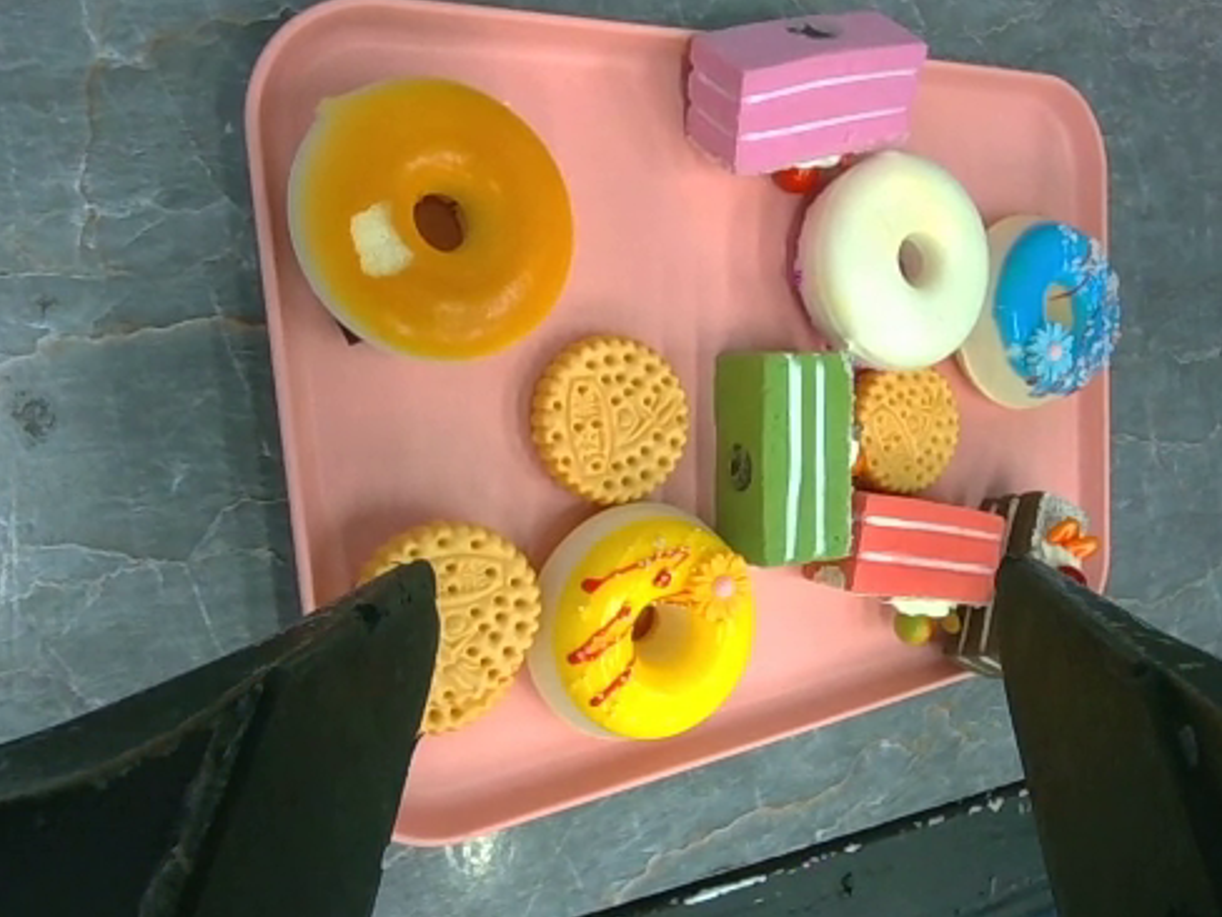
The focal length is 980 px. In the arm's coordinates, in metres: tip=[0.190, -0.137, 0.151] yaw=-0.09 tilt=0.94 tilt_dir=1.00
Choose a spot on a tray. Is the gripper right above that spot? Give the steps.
Tray: at (386, 432)
Going straight down, the gripper lands at: (447, 502)
Error right in the picture ≈ -0.016 m
Error up in the picture ≈ 0.020 m
Picture right, in the arm's axes = (cos(yaw), sin(yaw)) = (cos(-0.09), sin(-0.09)) = (0.996, -0.090)
Picture up, in the arm's axes = (-sin(yaw), cos(yaw)) = (0.090, 0.996)
Move = error right × picture right + error up × picture up = -0.016 × (0.996, -0.090) + 0.020 × (0.090, 0.996) = (-0.014, 0.021) m
Target = tip + move = (0.190, -0.137) + (-0.014, 0.021) = (0.176, -0.116) m
Length of the move = √((-0.014)² + 0.021²) = 0.025 m
Lined up (within 0.02 m)? 0.025 ≥ 0.02, so no
